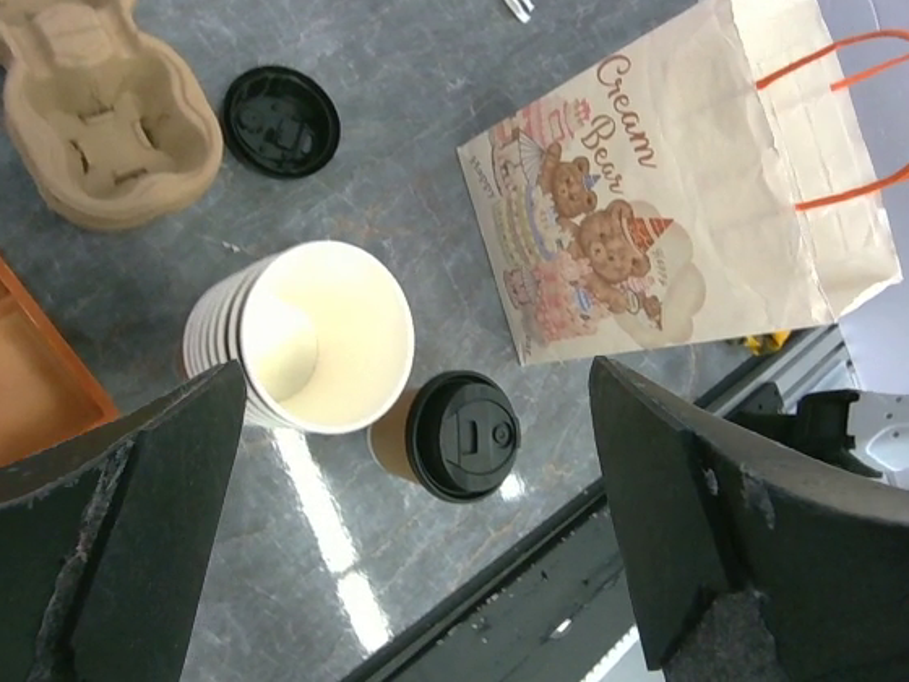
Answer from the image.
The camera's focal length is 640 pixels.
> Am I to the right of the black lid located at <280, 120>, meaning I should slide left? Return a boolean.
true
> For alignment with the moulded tan pulp cup carrier located at <114, 130>, what lateral step should the arm take (centimeters)? Reply in plain English.
For the moulded tan pulp cup carrier located at <114, 130>: 19.3 cm to the left.
> What's the approach-axis offset to the bag located at <684, 195> from the fingertips (centimeters)? Tell me briefly.
23.0 cm along the approach axis.
> How much left-right adjustment before the fingers are lined up with the bag located at <684, 195> (centimeters)? Reply in plain English.
Roughly 17.2 cm to the right for the bag located at <684, 195>.
> if the hand moves 80 cm straight ahead, does it still fall short of the black lid located at <280, 120>
Return a boolean.
false
